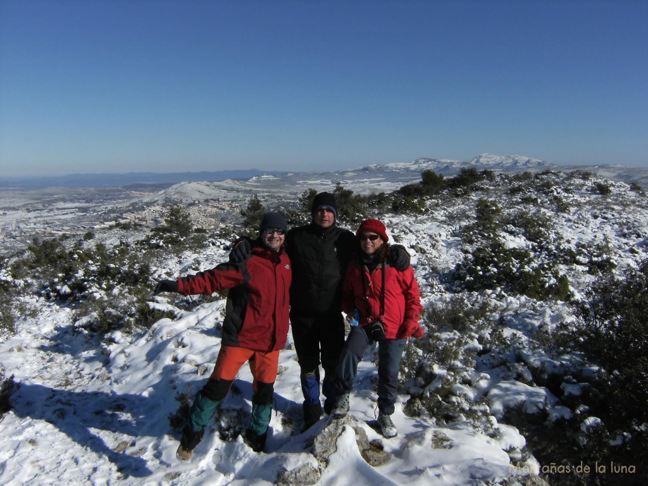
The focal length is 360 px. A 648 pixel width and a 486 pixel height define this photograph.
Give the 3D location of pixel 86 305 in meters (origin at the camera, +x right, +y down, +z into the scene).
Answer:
(-4.65, 1.23, 7.04)

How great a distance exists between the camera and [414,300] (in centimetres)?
301

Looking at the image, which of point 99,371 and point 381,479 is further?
point 99,371

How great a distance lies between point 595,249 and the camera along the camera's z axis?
10.4 meters

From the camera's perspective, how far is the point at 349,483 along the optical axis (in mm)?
2449

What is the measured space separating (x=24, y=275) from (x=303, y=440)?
31.6 feet

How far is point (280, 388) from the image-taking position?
3762 millimetres

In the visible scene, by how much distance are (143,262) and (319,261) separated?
7904mm

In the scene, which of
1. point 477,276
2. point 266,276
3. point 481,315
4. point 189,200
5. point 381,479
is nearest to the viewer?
point 381,479

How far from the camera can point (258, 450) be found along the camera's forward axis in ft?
9.78

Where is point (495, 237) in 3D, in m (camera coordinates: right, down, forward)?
(5.34, -0.17, 11.16)

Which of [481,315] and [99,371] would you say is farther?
[481,315]

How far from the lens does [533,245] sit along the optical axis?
35.9ft

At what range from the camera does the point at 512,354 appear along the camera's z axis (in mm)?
4402

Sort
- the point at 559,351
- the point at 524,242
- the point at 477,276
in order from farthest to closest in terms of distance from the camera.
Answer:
the point at 524,242
the point at 477,276
the point at 559,351

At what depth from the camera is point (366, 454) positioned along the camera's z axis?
9.03 ft

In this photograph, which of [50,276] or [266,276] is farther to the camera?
[50,276]

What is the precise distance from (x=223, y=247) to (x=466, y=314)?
24.8 ft

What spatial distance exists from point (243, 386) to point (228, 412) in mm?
373

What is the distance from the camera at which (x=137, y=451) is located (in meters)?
3.16

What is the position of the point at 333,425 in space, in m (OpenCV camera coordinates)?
(0.07, 1.42, 2.79)

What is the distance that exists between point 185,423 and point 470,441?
8.34 ft

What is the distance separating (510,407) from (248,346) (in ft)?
8.62
